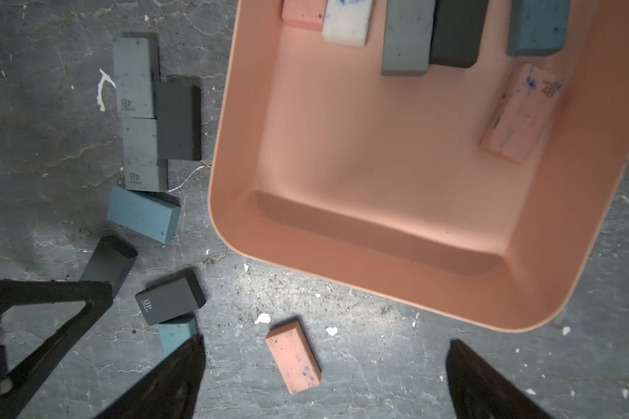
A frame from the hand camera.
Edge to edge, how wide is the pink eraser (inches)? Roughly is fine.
1 inch, roughly.
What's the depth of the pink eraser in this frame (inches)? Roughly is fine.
About 7 inches.
